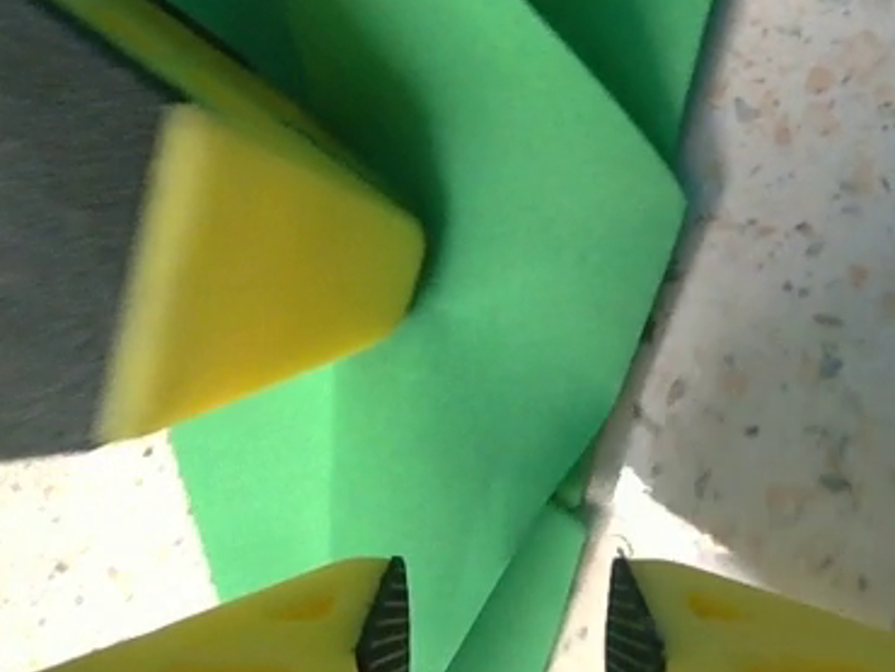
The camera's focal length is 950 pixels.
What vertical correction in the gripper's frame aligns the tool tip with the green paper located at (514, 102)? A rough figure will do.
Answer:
4 centimetres up.
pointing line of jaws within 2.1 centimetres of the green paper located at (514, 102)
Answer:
Nope
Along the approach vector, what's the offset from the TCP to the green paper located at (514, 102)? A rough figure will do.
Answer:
3 centimetres forward.
